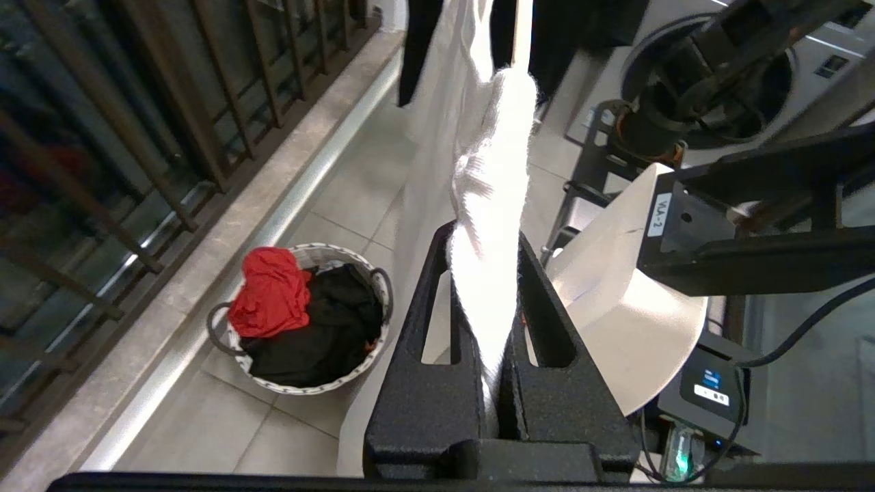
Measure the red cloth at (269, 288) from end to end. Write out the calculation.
True size ≈ 20.3 cm
Edges: (267, 336), (271, 247)
Size in the image = √((271 − 267)² + (336 − 247)²) = 89 px
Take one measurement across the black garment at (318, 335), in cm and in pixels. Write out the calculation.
True size ≈ 30.1 cm
Edges: (267, 380), (372, 290)
Size in the image = √((372 − 267)² + (380 − 290)²) = 138 px
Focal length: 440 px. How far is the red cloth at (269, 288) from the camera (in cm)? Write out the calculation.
Depth = focal length × true size / size in the image = 440 × 20.3 / 89 = 100.4 cm
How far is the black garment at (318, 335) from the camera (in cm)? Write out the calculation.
Depth = focal length × true size / size in the image = 440 × 30.1 / 138 = 96.0 cm
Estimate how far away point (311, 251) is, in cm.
110.6
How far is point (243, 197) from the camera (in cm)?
119.2
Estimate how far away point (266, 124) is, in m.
1.244
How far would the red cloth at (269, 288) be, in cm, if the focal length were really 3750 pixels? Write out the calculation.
Depth = focal length × true size / size in the image = 3750 × 20.3 / 89 = 855.3 cm
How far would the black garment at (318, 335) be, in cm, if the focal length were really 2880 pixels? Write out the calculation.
Depth = focal length × true size / size in the image = 2880 × 30.1 / 138 = 628.2 cm
